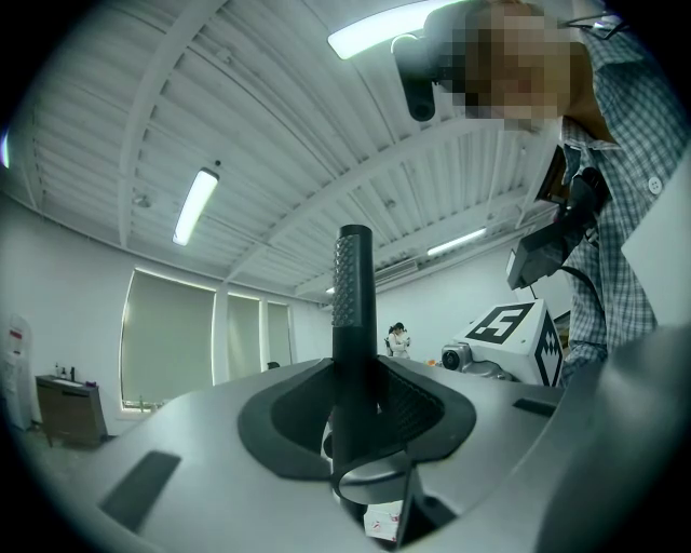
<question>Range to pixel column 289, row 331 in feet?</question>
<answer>Around 12.5ft.</answer>
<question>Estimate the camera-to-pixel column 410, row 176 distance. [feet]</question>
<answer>Roughly 5.6ft from the viewpoint.</answer>
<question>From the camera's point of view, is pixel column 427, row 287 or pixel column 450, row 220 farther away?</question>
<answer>Pixel column 427, row 287.</answer>
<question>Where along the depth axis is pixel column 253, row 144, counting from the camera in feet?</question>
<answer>That's 3.6ft.</answer>
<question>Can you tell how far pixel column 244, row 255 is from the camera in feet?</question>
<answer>Maybe 8.0ft.</answer>
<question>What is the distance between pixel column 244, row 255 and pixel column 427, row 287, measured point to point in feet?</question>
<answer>Around 13.2ft.</answer>
